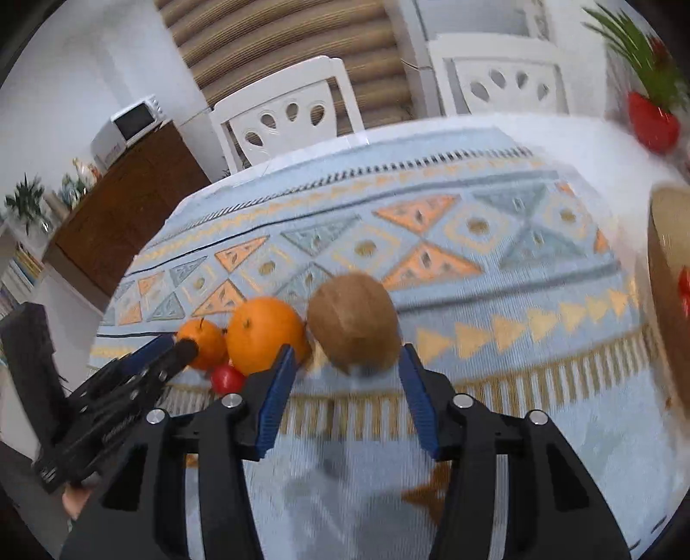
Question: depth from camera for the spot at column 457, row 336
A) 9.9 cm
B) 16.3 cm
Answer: B

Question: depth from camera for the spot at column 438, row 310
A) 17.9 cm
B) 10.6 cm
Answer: A

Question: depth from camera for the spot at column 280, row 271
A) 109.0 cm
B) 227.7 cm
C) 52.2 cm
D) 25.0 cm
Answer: D

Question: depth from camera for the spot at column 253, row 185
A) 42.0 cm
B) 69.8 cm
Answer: A

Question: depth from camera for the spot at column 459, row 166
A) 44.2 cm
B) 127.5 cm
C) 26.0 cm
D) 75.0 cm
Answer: C

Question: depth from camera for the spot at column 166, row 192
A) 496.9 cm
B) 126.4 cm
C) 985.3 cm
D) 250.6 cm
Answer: B

